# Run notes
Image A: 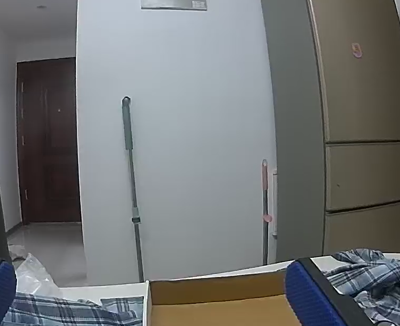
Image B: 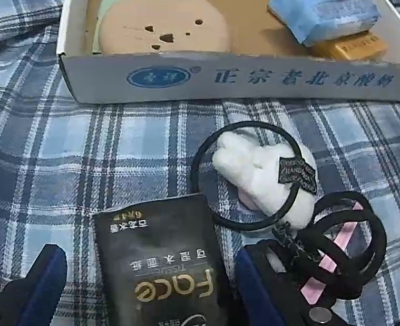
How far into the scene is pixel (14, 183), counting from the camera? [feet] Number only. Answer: 0.5
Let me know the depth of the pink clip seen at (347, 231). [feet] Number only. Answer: 0.5
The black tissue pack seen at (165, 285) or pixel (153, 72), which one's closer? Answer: black tissue pack seen at (165, 285)
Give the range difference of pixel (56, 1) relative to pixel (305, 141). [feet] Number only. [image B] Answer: 0.1
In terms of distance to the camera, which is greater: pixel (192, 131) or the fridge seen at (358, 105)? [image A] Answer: pixel (192, 131)
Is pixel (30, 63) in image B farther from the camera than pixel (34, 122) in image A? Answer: no
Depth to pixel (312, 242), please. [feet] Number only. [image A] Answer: 4.1
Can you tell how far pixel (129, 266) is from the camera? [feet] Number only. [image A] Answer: 4.8
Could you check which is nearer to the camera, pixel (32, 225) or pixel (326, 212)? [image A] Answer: pixel (326, 212)
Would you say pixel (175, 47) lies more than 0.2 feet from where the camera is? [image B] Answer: yes
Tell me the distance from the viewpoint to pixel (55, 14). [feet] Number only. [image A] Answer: 10.0
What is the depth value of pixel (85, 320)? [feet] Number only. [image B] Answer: 0.4
